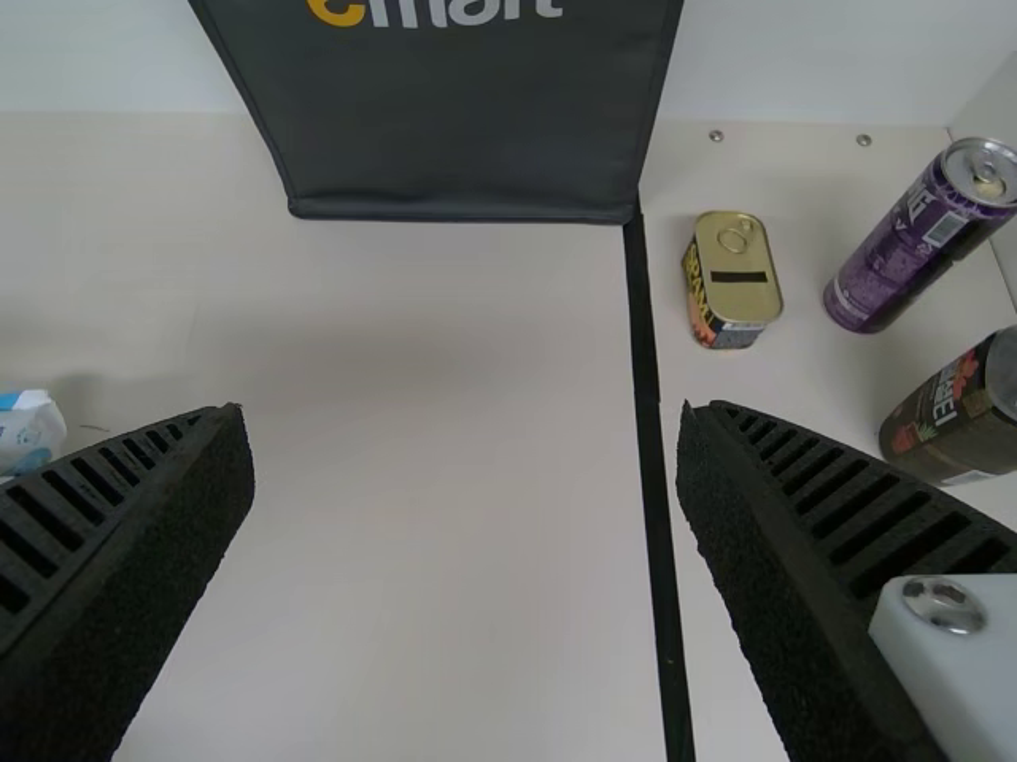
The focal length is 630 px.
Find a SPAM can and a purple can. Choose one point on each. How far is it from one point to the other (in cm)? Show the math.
SPAM can: pixel (736, 300), depth ≈ 45.5 cm
Purple can: pixel (962, 199), depth ≈ 36.9 cm
Offset in the image plane ≈ 11.7 cm
Depth offset = 45.5 − 36.9 = 8.6 cm
Total distance = √(offset in the image plane² + depth offset²) = √(11.7² + 8.6²) = 14.5 cm
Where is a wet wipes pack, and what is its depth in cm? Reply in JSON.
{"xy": [23, 429], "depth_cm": 38.2}
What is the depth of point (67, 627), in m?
0.07
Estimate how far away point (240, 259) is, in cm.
52.0
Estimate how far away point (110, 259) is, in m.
0.52
